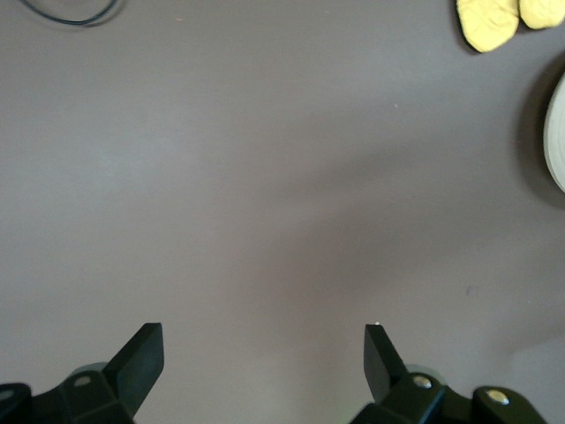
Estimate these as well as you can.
Answer this for the image: the mitts at [503, 18] closer to the camera than the point at [132, 382]? Answer yes or no.
no
From this vantage point, how far off is the point at [454, 215]? Use cm.
61.5 cm
How far does the mitts at [503, 18] sit from the point at [161, 365]? Use cm.
66.2 cm
From this vantage point, how far off is the point at [275, 363]? Use cm.
64.1 cm
From where the camera stands, is the point at [328, 276] or the point at [161, 365] closer?
the point at [161, 365]
